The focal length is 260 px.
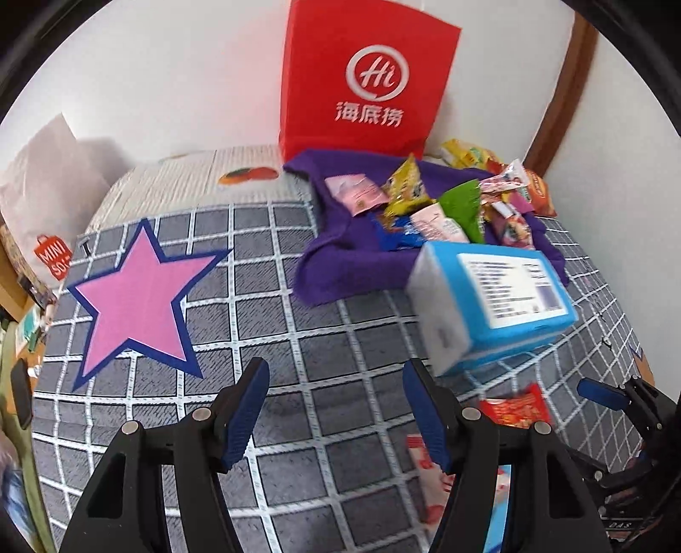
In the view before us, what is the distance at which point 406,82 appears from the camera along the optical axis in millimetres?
254

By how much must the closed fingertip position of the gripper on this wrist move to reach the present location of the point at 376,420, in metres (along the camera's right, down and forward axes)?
(0.026, 0.047, 0.025)

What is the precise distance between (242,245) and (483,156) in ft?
1.538

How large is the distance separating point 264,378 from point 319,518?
0.315 feet

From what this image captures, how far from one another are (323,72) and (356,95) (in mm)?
55

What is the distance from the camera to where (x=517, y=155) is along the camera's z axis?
20.62 inches

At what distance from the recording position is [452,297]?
15.6 centimetres

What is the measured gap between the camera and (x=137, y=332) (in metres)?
0.161

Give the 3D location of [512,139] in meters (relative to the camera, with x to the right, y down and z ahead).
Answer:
(0.462, -0.410, 0.480)

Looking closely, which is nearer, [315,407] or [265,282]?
[315,407]

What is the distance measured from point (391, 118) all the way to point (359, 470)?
1.301ft

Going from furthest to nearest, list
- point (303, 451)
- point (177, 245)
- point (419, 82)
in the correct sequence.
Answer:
point (419, 82), point (177, 245), point (303, 451)

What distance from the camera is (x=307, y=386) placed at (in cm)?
16.3

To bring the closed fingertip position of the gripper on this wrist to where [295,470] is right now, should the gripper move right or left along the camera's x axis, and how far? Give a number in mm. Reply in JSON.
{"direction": "left", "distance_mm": 24}

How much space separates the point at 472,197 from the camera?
252 mm

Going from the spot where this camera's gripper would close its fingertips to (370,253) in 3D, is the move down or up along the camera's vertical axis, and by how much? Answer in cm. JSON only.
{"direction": "up", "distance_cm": 6.6}

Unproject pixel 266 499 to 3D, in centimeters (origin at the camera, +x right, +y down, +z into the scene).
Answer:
(-4.1, 11.9, 11.5)

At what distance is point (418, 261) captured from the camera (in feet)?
0.648

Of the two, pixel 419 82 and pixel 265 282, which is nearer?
pixel 265 282

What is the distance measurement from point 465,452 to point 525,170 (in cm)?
55.4

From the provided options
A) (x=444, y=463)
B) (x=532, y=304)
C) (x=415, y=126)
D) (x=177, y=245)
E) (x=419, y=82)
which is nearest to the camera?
(x=444, y=463)

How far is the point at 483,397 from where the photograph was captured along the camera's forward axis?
168mm

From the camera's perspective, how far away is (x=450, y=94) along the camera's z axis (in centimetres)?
36.9

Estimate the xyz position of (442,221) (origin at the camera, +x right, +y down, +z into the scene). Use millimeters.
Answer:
(114, -80, 257)

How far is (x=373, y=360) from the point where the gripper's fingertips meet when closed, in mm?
58

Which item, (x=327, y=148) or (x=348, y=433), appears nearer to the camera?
(x=348, y=433)

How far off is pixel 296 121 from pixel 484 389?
0.362 m
